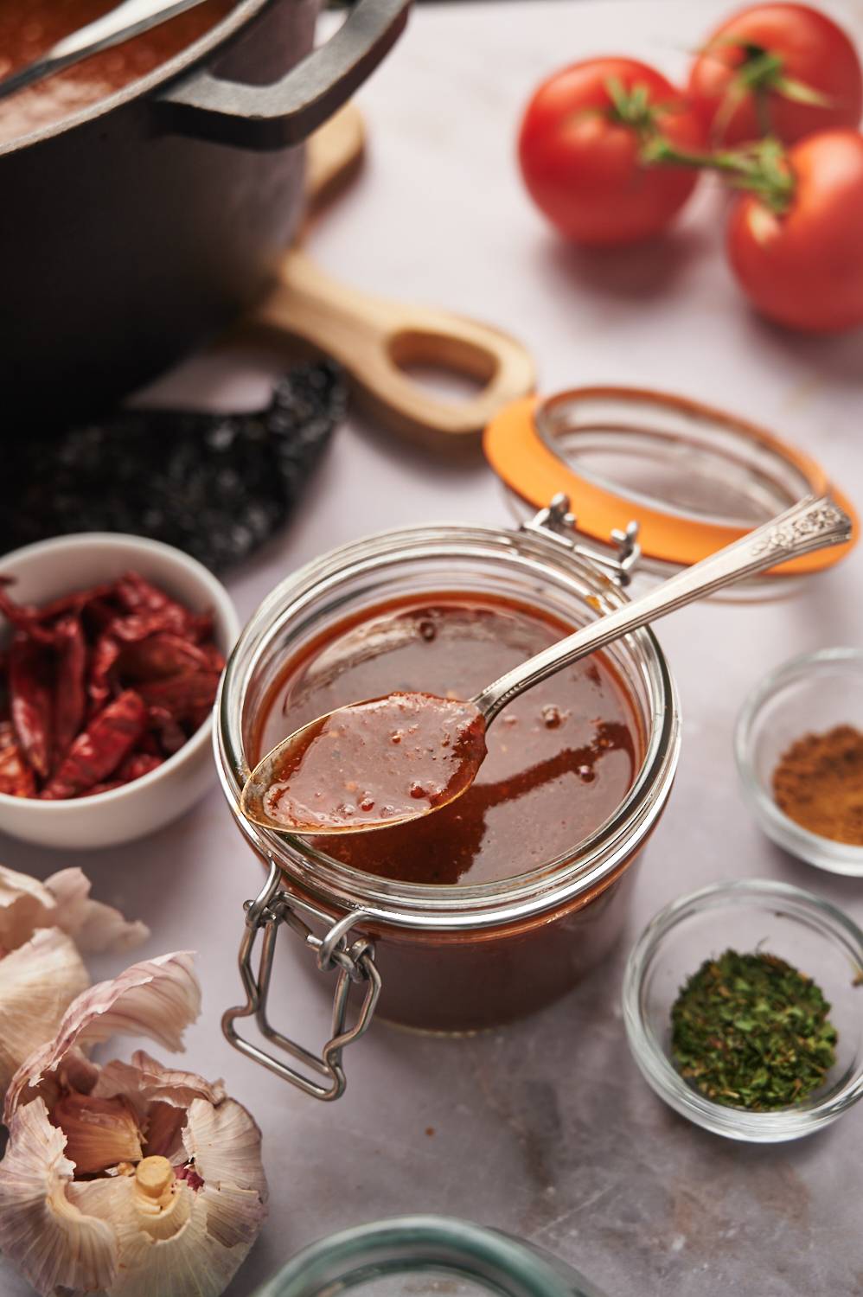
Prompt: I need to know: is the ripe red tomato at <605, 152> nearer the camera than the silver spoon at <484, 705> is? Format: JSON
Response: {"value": false}

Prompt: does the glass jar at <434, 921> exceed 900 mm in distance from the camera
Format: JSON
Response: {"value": false}

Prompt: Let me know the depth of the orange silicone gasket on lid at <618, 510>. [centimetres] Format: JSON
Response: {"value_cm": 51.3}

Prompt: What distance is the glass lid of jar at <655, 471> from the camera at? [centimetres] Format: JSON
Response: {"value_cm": 56.2}

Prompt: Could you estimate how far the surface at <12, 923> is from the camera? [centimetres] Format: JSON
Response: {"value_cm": 46.4}

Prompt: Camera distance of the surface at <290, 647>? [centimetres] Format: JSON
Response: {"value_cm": 47.8}

